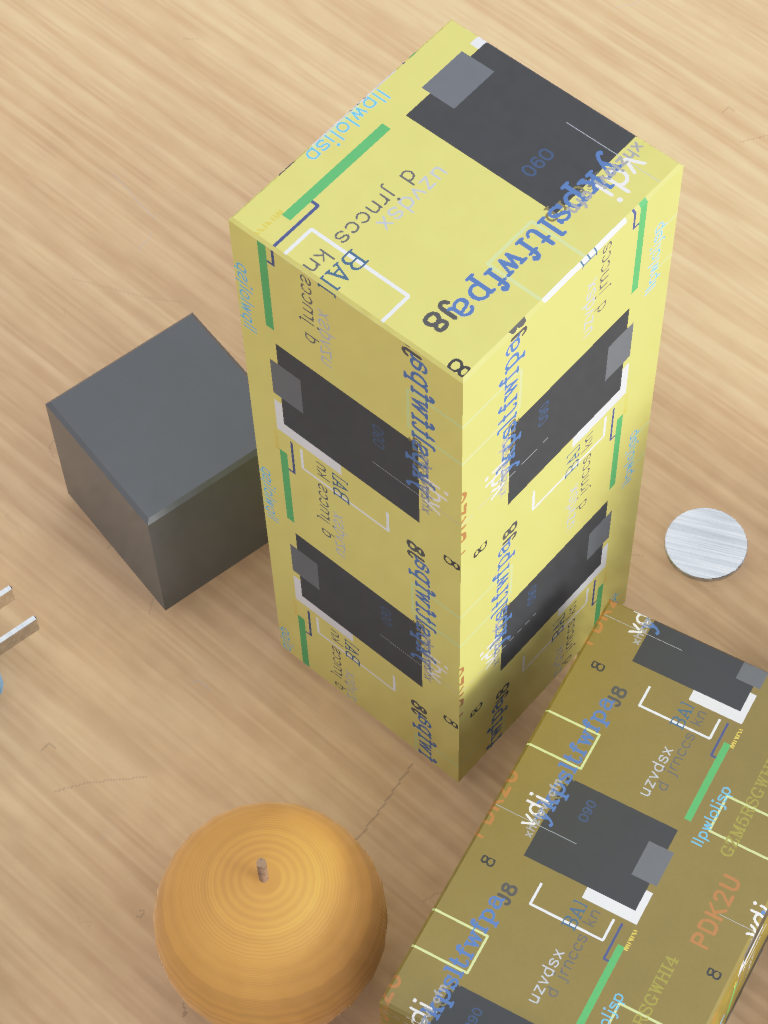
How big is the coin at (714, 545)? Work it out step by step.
Physical span ~ 2.5 cm
Opposite edges: (664, 545), (747, 545)
Apparent span = 747 - 664 = 83 px
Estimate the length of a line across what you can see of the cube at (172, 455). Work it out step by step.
Physical span ~ 7.1 cm
Opposite edges: (111, 363), (241, 559)
Apparent span = sqrt((241 - 111)**2 + (559 - 363)**2) = 235 px
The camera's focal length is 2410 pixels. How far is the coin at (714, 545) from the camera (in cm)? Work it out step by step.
Distance from the camera = focal length * physical span / apparent span = 2410 * 2.5 / 83 = 72.6 cm
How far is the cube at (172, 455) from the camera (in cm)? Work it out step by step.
Distance from the camera = focal length * physical span / apparent span = 2410 * 7.1 / 235 = 72.8 cm
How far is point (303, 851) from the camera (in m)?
0.613
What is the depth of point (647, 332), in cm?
58.3
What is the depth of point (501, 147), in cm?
53.9
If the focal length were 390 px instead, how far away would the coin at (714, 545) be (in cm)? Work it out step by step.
Distance from the camera = focal length * physical span / apparent span = 390 * 2.5 / 83 = 11.7 cm
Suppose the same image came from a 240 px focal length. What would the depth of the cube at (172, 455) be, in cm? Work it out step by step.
Distance from the camera = focal length * physical span / apparent span = 240 * 7.1 / 235 = 7.3 cm
